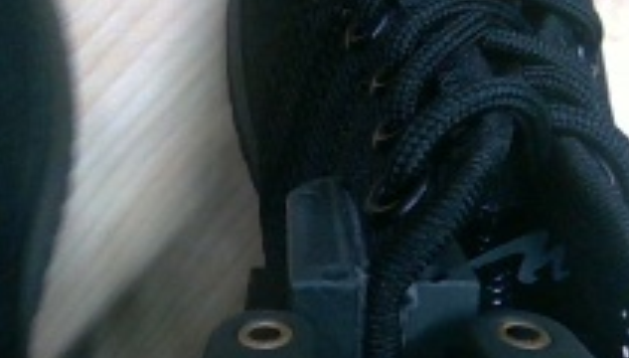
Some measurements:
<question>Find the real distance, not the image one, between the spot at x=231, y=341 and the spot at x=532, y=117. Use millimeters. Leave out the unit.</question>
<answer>54</answer>
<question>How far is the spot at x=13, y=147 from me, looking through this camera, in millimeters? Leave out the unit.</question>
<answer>144</answer>
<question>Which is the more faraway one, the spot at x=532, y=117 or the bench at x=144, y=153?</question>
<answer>bench at x=144, y=153</answer>
